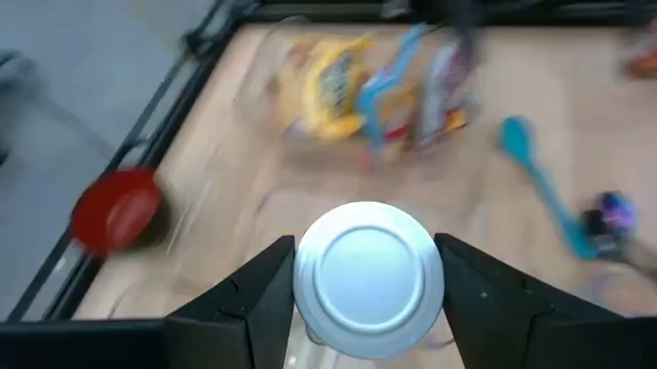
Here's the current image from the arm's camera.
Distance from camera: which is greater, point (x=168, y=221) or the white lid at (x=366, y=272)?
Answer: point (x=168, y=221)
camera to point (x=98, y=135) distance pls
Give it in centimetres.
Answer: 176.2 centimetres
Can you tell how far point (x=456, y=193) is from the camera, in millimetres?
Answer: 385 millimetres
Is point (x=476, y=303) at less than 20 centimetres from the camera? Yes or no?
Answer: yes
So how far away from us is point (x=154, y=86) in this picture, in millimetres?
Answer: 1995 millimetres
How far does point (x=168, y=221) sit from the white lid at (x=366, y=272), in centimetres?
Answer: 35.6 centimetres
